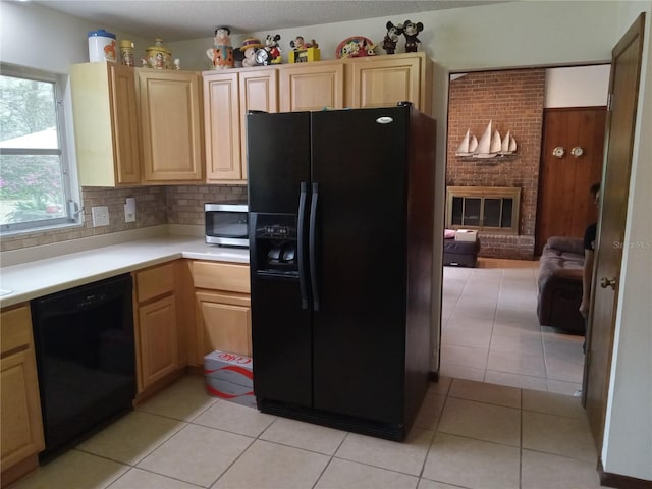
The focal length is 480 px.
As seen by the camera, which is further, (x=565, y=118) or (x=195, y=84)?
(x=565, y=118)

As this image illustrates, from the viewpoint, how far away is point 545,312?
4270mm

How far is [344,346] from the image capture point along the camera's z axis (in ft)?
8.51

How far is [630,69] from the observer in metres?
2.19

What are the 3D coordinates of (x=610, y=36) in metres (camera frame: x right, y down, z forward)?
(1.59, -1.16, 2.65)

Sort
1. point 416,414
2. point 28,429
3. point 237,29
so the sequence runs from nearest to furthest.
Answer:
1. point 28,429
2. point 416,414
3. point 237,29

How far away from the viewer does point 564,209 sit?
297 inches

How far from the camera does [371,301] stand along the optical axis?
2502 millimetres

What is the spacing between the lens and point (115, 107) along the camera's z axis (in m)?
3.06

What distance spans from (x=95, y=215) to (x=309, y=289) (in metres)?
1.72

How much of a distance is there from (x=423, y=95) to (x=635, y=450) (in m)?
2.09

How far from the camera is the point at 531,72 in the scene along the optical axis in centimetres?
733

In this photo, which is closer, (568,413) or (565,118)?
(568,413)

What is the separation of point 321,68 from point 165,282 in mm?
1676

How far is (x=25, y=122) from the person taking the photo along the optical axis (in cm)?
289

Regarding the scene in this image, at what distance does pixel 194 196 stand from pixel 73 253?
1029mm

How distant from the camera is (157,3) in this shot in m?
2.84

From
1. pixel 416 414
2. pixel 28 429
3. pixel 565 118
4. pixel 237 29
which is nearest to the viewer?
pixel 28 429

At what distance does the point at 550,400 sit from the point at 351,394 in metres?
1.36

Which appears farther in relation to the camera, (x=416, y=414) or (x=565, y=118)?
(x=565, y=118)

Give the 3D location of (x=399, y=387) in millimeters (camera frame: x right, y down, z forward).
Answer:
(390, 757, 2516)

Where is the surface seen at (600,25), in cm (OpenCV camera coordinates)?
(153, -122, 266)

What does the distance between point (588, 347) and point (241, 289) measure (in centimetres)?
217
